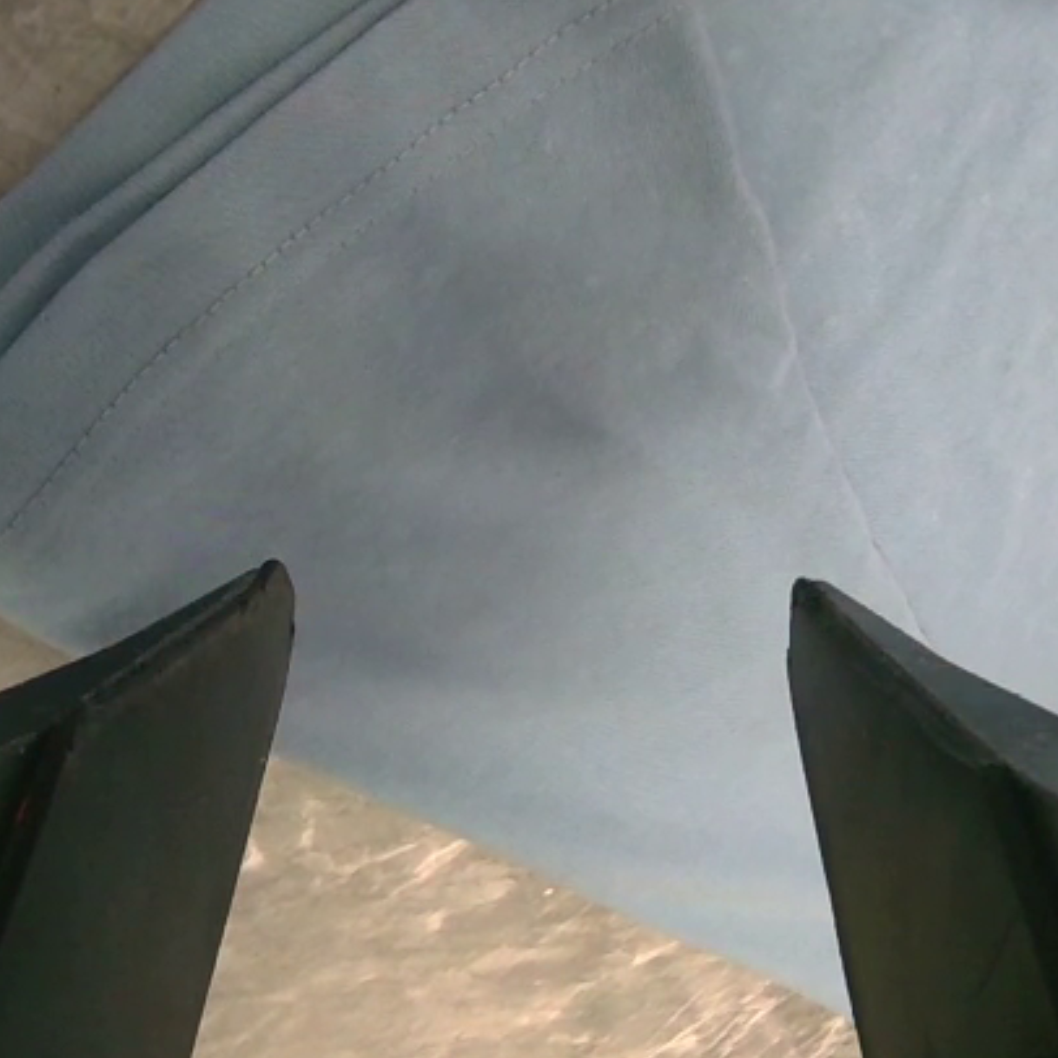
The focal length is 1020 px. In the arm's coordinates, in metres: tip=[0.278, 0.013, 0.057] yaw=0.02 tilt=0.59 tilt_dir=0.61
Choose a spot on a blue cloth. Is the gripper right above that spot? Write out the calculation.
Blue cloth: pixel (600, 246)
Going straight down, the gripper lands at: (413, 442)
Gap right in the image ≈ 0.038 m
Gap up in the image ≈ 0.031 m
Image right, in the arm's axes = (cos(yaw), sin(yaw)) = (cos(0.02), sin(0.02)) = (1.000, 0.020)
Image up, in the arm's axes = (-sin(yaw), cos(yaw)) = (-0.020, 1.000)
Move = gap right × image right + gap up × image up = 0.038 × (1.000, 0.020) + 0.031 × (-0.020, 1.000) = (0.037, 0.032) m
Target = tip + move = (0.278, 0.013) + (0.037, 0.032) = (0.315, 0.045) m
Length of the move = √(0.037² + 0.032²) = 0.049 m
Lined up (within 0.02 m)? 0.049 ≥ 0.02, so no
